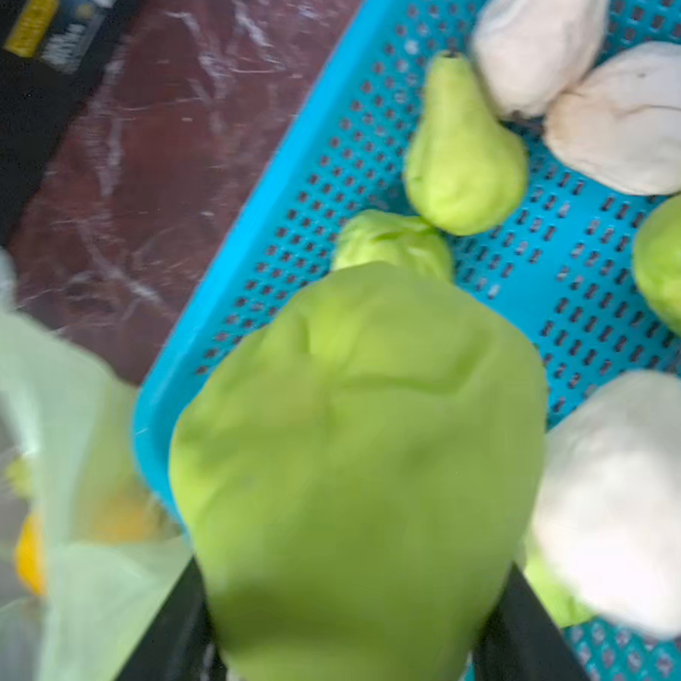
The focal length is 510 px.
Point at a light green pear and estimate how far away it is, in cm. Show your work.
Position in the image: (468, 156)
Edge pixels: (416, 134), (527, 161)
Size in the image = √((527 − 416)² + (161 − 134)²) = 114 px
Real size ≈ 6.1 cm
Distance from the camera = focal length × real size ÷ size in the image = 510 × 6.1 ÷ 114 = 27.3 cm
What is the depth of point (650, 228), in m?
0.254
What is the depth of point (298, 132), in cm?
25.8
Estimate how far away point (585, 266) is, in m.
0.298
